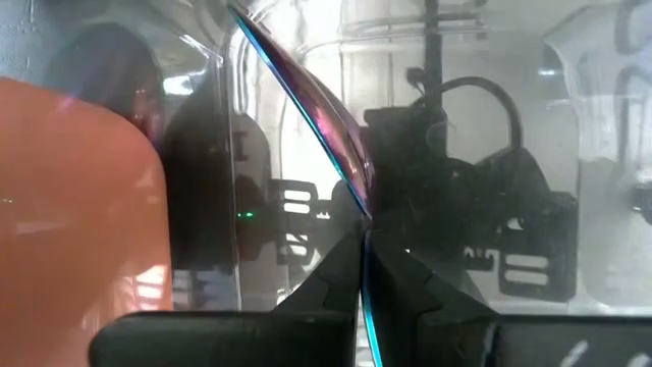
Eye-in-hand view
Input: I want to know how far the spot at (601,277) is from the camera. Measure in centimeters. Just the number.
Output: 10.6
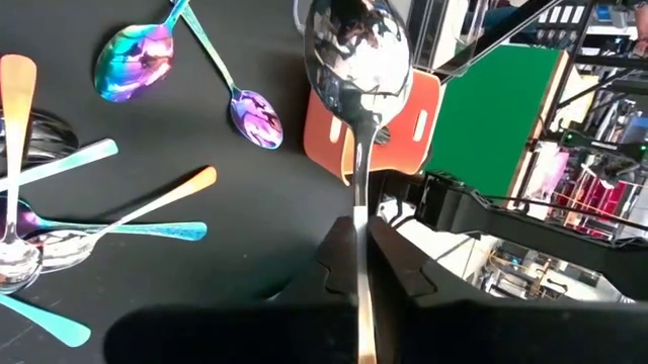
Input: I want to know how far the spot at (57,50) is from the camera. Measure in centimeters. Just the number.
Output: 21.7
